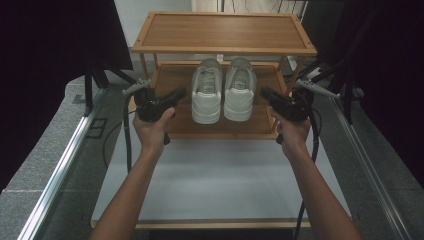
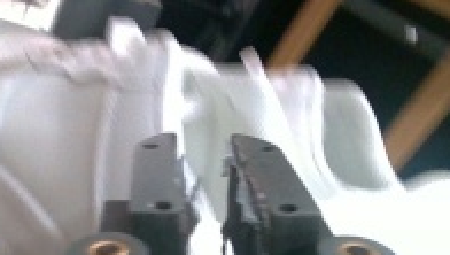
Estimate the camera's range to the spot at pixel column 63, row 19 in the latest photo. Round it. 5 feet.
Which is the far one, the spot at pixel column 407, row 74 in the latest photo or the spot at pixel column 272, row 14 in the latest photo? The spot at pixel column 272, row 14 in the latest photo.
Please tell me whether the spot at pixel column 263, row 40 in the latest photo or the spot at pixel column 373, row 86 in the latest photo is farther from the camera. The spot at pixel column 263, row 40 in the latest photo.
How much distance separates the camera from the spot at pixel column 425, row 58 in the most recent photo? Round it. 4 feet.
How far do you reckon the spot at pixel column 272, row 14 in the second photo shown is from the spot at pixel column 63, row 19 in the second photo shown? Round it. 2 feet.
